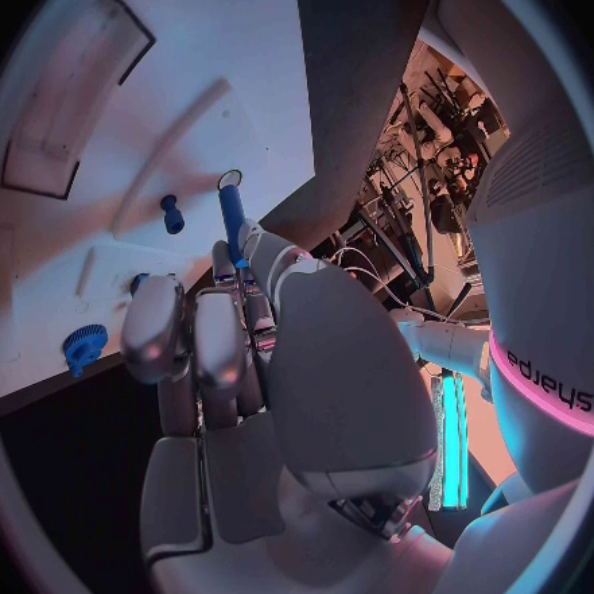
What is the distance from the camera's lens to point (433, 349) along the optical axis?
1.225 ft

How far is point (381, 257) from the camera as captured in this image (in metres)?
1.376

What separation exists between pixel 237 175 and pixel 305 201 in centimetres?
16.6

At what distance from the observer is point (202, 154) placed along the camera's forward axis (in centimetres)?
9.5

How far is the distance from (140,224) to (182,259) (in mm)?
77

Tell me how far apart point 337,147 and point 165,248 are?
8.46 inches

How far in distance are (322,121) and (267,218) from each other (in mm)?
134

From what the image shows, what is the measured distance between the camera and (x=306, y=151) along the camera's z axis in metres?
0.170

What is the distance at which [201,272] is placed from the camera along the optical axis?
0.234 meters

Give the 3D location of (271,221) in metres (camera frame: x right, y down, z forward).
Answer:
(-0.039, -0.091, 0.264)

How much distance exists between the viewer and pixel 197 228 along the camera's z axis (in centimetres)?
15.1

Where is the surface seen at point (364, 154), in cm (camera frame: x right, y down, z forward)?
(11.0, -18.7, 25.2)

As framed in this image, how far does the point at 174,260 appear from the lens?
164 mm

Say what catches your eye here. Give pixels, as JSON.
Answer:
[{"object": "slim blue pin", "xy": [231, 220]}]

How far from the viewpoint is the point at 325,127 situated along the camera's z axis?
15.3cm

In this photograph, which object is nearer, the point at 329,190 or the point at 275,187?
the point at 275,187

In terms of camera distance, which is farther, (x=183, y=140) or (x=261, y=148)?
(x=261, y=148)

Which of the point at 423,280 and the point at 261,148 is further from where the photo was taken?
the point at 423,280
